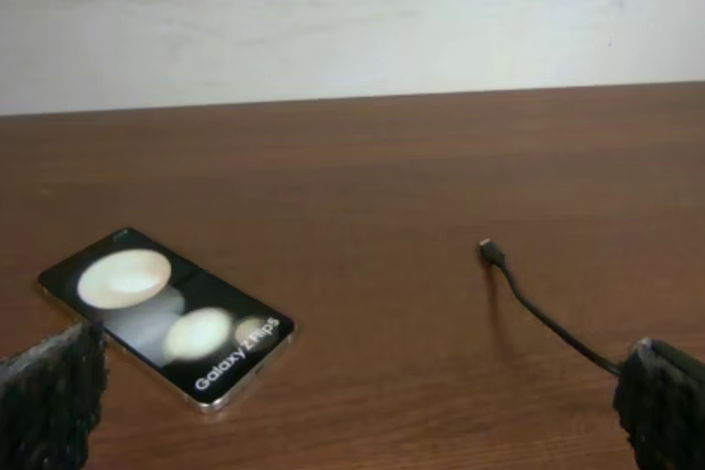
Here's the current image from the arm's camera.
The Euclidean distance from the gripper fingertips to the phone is 25 cm.
